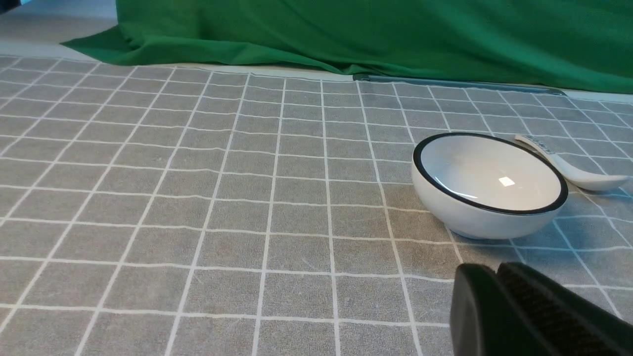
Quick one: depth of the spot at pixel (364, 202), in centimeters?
about 38 cm
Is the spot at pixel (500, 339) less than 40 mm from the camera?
no
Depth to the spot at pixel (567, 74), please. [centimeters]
about 63 cm
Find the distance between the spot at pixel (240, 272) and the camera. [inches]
about 12 in
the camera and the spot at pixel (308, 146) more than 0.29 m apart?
yes
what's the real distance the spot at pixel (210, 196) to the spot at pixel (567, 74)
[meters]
about 0.54 m
